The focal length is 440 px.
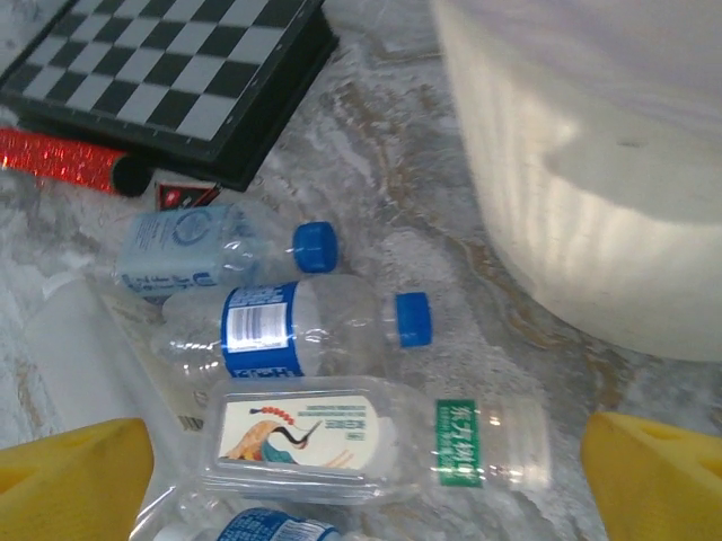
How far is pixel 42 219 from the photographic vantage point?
423 millimetres

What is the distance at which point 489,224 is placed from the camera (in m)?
0.241

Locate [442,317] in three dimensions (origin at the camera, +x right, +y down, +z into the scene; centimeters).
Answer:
(4.9, 2.8, 26.8)

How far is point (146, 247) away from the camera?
285 mm

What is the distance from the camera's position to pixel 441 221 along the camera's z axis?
0.296m

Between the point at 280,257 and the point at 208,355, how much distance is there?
0.072m

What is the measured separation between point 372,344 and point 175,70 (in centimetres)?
31.6

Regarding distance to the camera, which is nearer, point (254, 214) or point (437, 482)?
point (437, 482)

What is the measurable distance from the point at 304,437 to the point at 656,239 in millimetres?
159

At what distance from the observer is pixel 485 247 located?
279 mm

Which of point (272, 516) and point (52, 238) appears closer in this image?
point (272, 516)

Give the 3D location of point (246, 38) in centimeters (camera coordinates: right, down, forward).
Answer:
(-10.1, -20.2, 38.0)

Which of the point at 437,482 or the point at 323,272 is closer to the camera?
the point at 437,482

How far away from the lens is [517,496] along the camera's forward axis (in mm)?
218

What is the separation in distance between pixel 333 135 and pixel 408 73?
3.23 inches

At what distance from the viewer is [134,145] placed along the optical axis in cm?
37.2

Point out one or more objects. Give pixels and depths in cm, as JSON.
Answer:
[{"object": "blue-label bottle", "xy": [295, 327], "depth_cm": 23.0}, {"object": "green-label bottle", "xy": [372, 441], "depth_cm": 19.3}]

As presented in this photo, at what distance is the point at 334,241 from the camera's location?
11.08 inches
